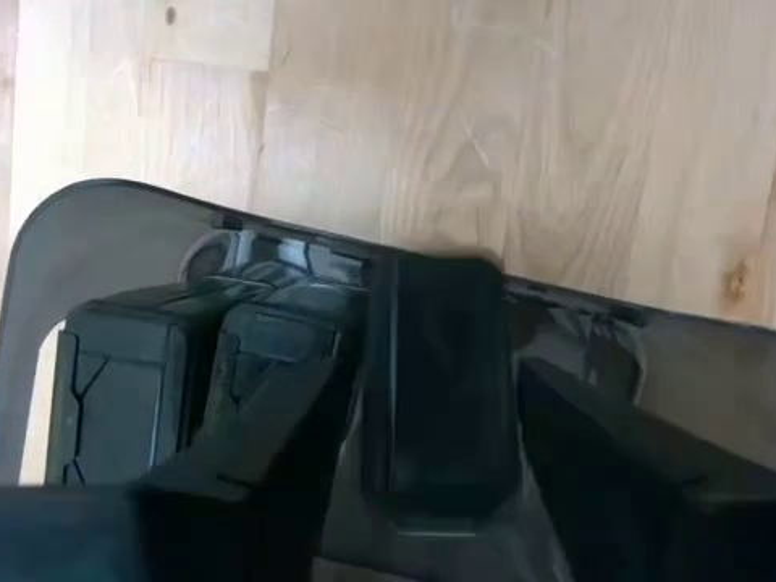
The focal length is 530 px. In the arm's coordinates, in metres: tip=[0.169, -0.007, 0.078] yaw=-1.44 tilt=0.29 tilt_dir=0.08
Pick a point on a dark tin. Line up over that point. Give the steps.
Dark tin: pixel (435, 380)
Going straight down, the gripper lands at: (424, 387)
Error right in the picture ≈ 0.001 m
Error up in the picture ≈ 0.004 m
Picture right, in the arm's axes = (cos(yaw), sin(yaw)) = (cos(-1.44), sin(-1.44)) = (0.130, -0.991)
Picture up, in the arm's axes = (-sin(yaw), cos(yaw)) = (0.991, 0.130)
Move = error right × picture right + error up × picture up = 0.001 × (0.130, -0.991) + 0.004 × (0.991, 0.130) = (0.004, 0.000) m
Goal = tip + move = (0.169, -0.007) + (0.004, 0.000) = (0.173, -0.007) m
Length of the move = √(0.004² + 0.000²) = 0.004 m
Lined up before the move (within 0.02 m)? 0.004 < 0.02, so yes
